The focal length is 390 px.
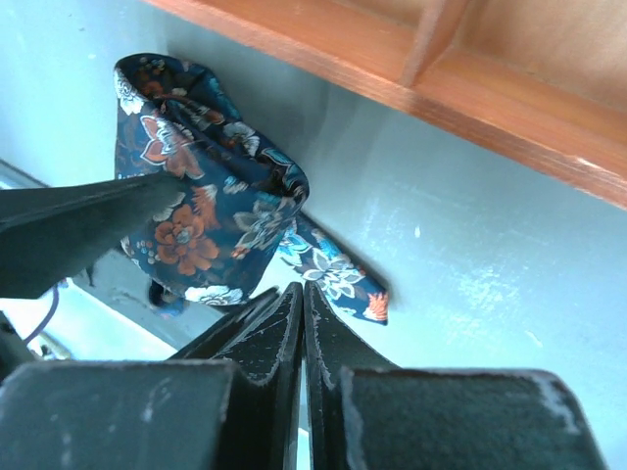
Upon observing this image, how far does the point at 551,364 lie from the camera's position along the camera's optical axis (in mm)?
190

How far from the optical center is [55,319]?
1.967ft

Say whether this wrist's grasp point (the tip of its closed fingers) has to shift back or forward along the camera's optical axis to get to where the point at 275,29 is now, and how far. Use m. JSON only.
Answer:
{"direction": "back", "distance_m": 0.044}

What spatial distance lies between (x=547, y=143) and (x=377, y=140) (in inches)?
3.18

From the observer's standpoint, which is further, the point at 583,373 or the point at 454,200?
the point at 583,373

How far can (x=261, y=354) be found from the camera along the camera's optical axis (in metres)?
0.08

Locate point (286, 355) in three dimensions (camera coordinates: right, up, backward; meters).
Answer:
(-0.006, -0.024, -0.079)

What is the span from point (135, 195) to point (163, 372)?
131mm

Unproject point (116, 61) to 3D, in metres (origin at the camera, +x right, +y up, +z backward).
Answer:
(-0.108, 0.097, -0.208)

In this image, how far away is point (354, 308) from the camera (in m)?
0.22

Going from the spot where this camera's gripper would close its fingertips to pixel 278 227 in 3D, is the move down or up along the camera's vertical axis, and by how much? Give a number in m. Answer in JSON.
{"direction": "up", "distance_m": 0.025}

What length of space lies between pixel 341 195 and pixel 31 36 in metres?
0.21

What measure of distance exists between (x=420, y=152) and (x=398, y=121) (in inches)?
0.61

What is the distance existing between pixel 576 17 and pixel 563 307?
0.383 ft

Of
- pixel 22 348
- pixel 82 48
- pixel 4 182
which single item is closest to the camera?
pixel 22 348

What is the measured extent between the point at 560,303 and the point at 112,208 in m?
0.19

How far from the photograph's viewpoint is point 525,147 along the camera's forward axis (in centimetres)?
9.1

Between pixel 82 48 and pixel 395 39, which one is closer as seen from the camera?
pixel 395 39

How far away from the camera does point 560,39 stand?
112 mm

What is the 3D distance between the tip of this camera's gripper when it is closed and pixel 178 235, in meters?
0.06

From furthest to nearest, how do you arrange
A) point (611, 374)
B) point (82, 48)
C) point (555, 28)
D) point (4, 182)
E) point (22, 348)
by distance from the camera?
point (4, 182) > point (82, 48) > point (611, 374) > point (22, 348) > point (555, 28)

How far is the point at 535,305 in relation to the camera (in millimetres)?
174

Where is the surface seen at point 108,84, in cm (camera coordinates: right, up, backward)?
(-12.0, 9.0, -22.3)

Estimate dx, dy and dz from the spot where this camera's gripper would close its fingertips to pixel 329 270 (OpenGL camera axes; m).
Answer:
(0.013, 0.002, -0.063)

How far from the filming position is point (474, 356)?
0.21 metres

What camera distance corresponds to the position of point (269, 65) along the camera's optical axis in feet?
0.54

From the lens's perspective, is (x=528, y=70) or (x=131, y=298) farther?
(x=131, y=298)
